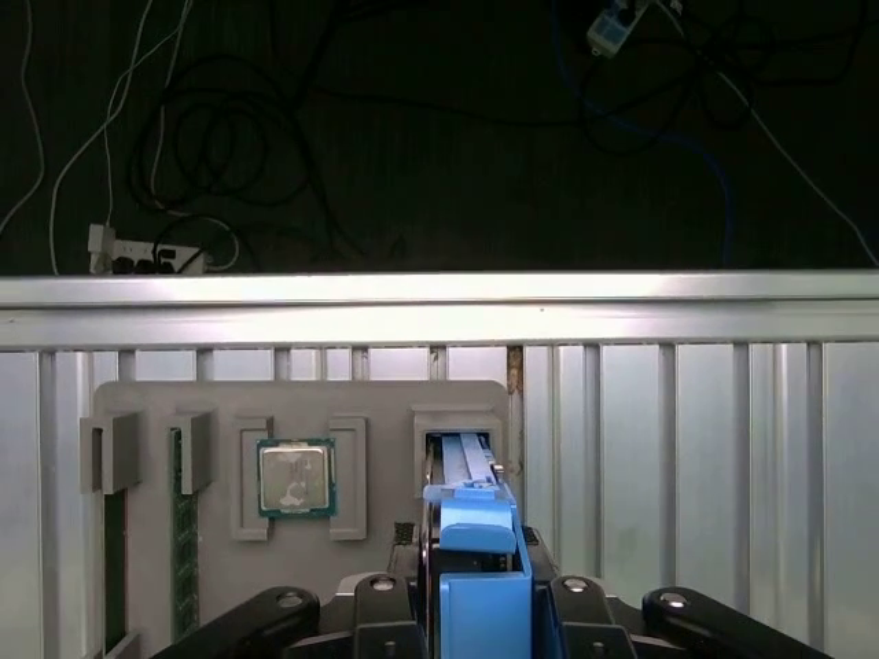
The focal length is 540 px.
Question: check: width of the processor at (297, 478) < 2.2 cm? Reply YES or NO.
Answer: NO

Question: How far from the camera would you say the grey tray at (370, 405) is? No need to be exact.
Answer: 27 cm

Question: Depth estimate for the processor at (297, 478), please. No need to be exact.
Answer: 26 cm

